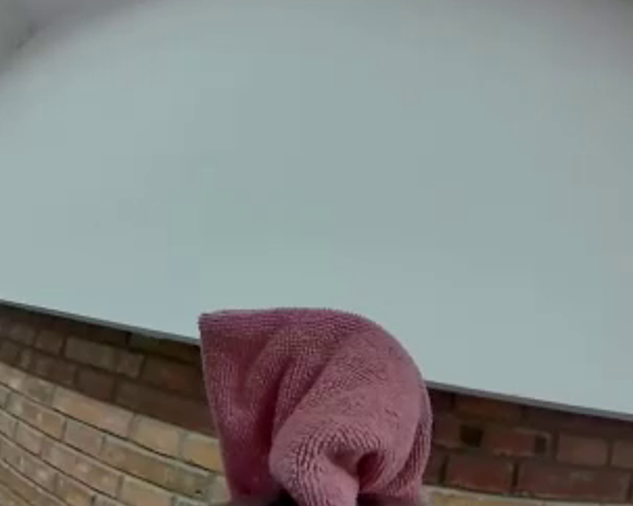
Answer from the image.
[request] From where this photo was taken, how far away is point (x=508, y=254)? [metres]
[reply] about 0.389 m
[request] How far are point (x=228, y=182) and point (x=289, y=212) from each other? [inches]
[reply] about 4.7 in
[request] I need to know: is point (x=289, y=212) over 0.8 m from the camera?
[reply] no
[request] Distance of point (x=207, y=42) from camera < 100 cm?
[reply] yes
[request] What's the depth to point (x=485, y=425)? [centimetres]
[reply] about 39.6 cm
